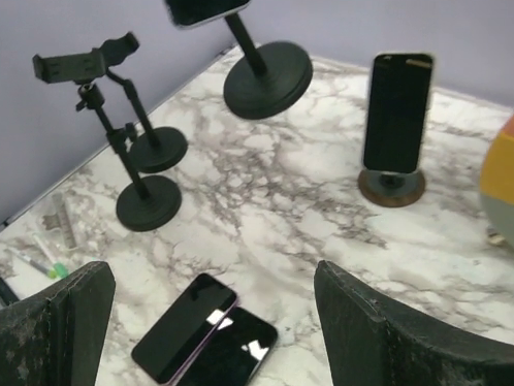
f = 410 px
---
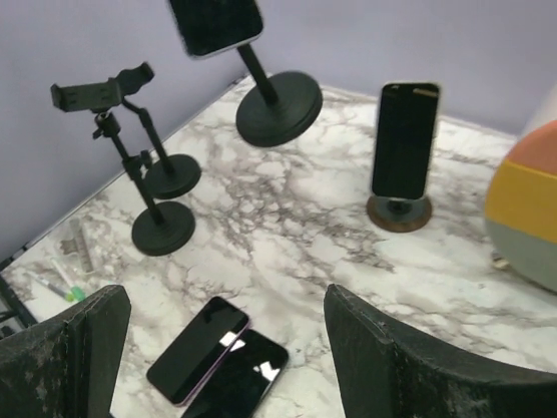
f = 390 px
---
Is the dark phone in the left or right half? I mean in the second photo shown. Right
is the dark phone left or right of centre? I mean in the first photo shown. Right
